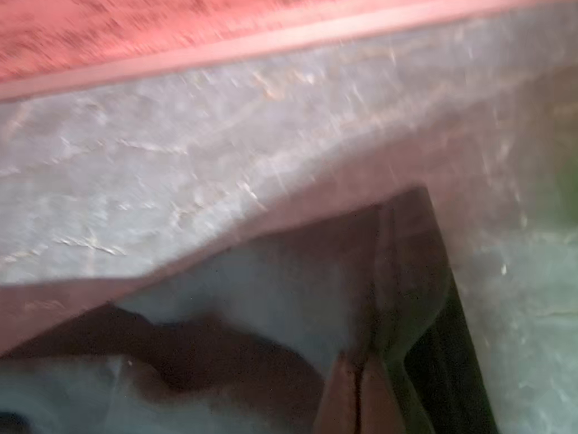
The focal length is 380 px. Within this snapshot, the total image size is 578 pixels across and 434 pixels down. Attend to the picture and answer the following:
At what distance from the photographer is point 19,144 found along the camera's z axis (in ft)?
1.176

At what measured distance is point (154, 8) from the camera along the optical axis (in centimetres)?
28.7

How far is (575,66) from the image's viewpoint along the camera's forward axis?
0.579ft

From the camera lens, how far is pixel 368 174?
0.218 meters

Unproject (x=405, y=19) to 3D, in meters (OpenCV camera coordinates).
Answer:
(0.076, -0.121, 0.226)

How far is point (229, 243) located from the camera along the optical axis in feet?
0.817

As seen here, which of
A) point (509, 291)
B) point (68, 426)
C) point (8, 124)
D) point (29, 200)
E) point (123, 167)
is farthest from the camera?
point (8, 124)

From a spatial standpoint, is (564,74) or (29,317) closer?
(564,74)

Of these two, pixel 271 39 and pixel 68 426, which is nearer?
pixel 68 426

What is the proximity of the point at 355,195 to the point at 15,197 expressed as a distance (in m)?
0.283

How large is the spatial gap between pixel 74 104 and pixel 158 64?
0.084 meters

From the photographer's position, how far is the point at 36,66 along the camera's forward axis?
0.392 meters

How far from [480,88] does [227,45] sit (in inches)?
7.36

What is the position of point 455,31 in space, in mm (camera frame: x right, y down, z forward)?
(104, -108, 210)

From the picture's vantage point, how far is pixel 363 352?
95 millimetres

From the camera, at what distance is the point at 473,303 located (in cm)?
18.2

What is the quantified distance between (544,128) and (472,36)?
6.9cm

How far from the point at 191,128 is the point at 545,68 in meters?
0.235

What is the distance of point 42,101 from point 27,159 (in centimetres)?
5.1

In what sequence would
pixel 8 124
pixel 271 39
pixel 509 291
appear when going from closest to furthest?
pixel 509 291
pixel 271 39
pixel 8 124

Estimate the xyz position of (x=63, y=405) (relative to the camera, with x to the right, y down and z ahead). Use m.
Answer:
(-0.118, 0.092, 0.243)

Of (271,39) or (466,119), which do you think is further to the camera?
(271,39)

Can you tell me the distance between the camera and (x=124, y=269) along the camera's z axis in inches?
11.01
